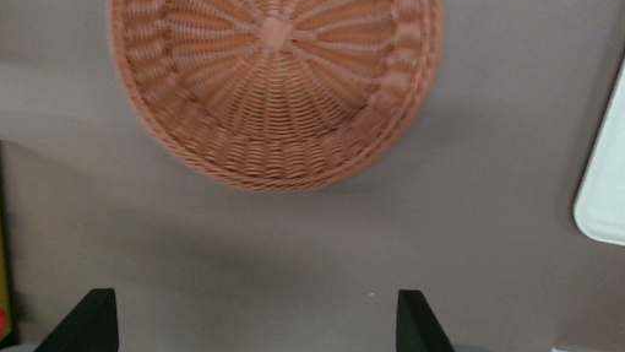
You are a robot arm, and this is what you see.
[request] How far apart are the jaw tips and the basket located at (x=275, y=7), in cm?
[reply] 33.2 centimetres
